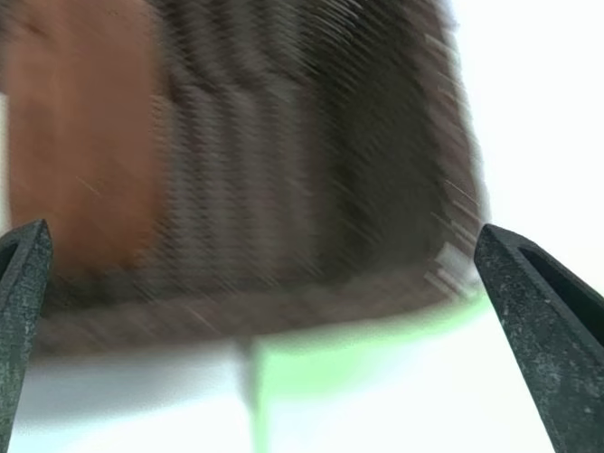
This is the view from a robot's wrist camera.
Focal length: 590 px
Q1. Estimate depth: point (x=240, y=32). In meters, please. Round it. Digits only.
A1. 0.33

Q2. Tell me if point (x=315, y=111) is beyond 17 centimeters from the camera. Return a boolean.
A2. True

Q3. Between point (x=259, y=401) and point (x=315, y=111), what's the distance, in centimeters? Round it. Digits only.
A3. 17

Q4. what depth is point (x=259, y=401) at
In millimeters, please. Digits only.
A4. 286

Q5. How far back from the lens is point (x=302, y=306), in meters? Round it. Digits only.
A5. 0.21

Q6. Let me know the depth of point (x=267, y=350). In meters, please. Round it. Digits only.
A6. 0.29

